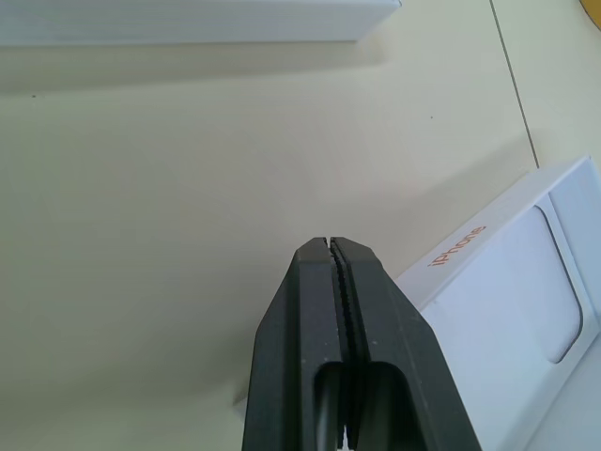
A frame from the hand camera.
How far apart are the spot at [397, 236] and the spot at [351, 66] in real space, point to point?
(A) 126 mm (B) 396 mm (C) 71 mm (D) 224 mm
(C)
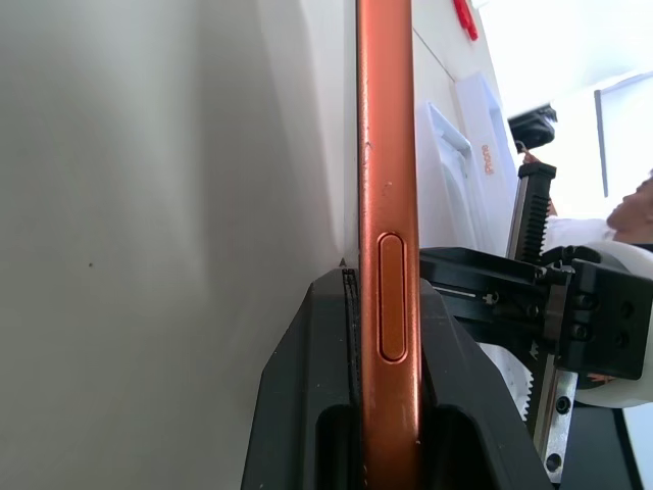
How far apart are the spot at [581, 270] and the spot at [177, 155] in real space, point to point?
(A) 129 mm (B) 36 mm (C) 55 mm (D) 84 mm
(A)
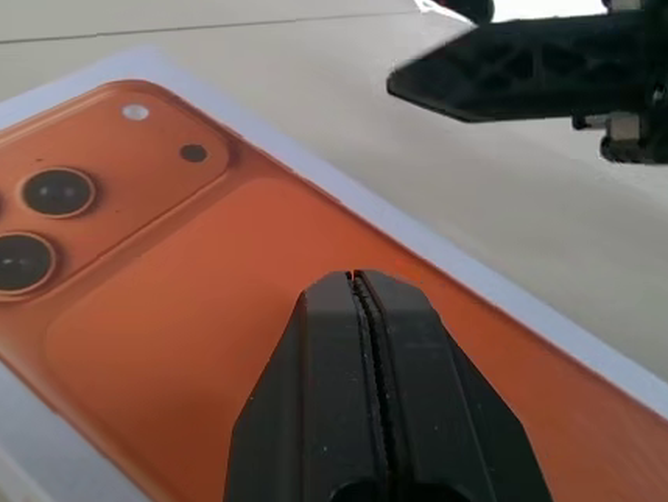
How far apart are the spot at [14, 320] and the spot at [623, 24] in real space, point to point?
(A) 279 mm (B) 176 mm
(B)
